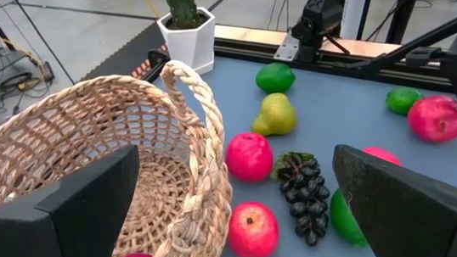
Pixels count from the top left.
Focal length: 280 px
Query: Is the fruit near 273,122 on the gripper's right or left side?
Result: Right.
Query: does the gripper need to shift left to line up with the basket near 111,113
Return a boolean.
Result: True
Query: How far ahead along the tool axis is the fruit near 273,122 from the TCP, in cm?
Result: 38.4 cm.
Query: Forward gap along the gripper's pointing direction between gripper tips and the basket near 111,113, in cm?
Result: 32.3 cm.
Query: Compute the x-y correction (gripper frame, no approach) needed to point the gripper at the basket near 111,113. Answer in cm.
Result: Left: 17.4 cm, down: 9.8 cm.
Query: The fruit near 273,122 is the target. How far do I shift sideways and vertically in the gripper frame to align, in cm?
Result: Right: 10.6 cm, down: 13.8 cm.
